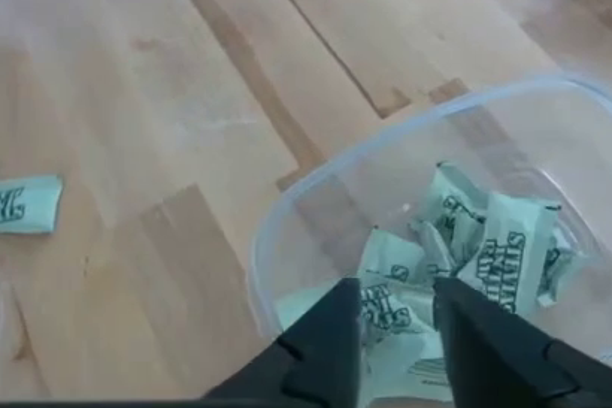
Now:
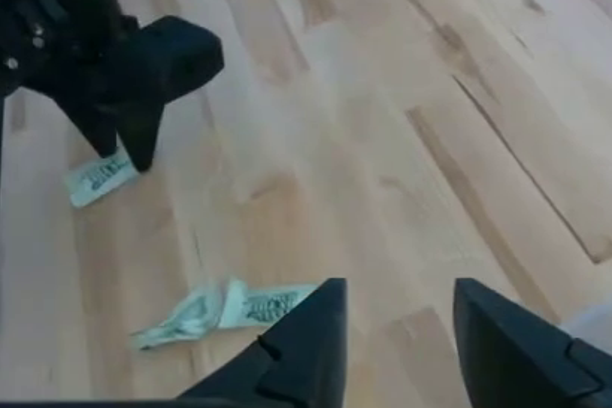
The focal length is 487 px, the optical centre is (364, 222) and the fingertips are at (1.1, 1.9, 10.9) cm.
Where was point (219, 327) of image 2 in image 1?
out of view
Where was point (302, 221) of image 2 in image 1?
[31, 99]
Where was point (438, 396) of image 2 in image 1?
[201, 287]
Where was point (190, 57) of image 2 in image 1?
out of view
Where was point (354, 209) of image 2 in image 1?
[100, 80]
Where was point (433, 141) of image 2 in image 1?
out of view
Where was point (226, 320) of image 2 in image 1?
out of view
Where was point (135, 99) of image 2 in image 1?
out of view
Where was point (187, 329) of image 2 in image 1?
out of view
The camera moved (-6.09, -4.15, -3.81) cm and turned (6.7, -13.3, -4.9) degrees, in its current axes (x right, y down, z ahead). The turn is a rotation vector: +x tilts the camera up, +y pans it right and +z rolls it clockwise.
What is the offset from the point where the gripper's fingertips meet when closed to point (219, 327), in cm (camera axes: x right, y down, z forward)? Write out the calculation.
Match in image 1: out of view, so can't triangulate
Depth by eye ≈ 28.4 cm
Right of the camera = (x - centre x) · depth / focal length = (219 - 364) · 28.4 / 487 = -8.5 cm
Down from the camera = (y - centre y) · depth / focal length = (327 - 222) · 28.4 / 487 = 6.1 cm
From the fingertips = (right, down, depth) - fingertips = (-8.5, 6.1, 28.4) - (1.1, 1.9, 10.9) = (-9.6, 4.2, 17.5) cm
Between the fingers? no
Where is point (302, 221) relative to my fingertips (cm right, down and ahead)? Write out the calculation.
Match in image 1: (31, 99)
Lens distortion: small
Corrected for the turn = (31, 99) rotated by (-6.7, 13.3, 4.9) degrees = (189, 149)
Shift in x = 189 - 302 = -113 px
Pixels from centre = 189 - 364 = -175 px
Depth = (focal length · move right - pixels from centre · move ahead) / shift = (487 · (-6.09) - (-175) · (-3.81)) / (-113) = (-2965.83 - 666.75) / (-113) = -3632.58 / (-113) = 32.1 cm
Right of the camera = (x - centre x) · depth / focal length = (302 - 364) · 32.1 / 487 = -4.1 cm
Down from the camera = (y - centre y) · depth / focal length = (221 - 222) · 32.1 / 487 = -0.1 cm
From the fingertips = (right, down, depth) - fingertips = (-4.1, -0.1, 32.1) - (1.1, 1.9, 10.9) = (-5.2, -2.0, 21.2) cm
Between the fingers? no
